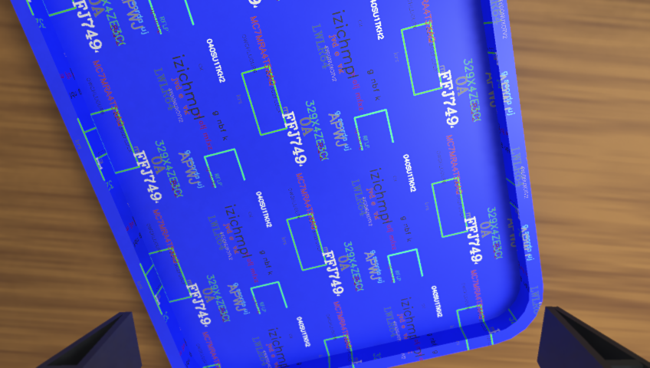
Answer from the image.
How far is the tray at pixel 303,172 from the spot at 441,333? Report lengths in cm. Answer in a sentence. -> That's roughly 11.2 centimetres.
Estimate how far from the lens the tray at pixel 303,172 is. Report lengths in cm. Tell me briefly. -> Close to 21.2 centimetres.
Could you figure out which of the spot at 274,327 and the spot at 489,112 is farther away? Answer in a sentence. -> That would be the spot at 274,327.
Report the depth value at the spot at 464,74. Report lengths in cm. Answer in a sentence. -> The depth is 19.9 centimetres.
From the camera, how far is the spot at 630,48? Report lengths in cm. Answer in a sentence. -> I'd say 19.9 centimetres.
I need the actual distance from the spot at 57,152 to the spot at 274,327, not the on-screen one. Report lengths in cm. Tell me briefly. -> 13.5 centimetres or so.
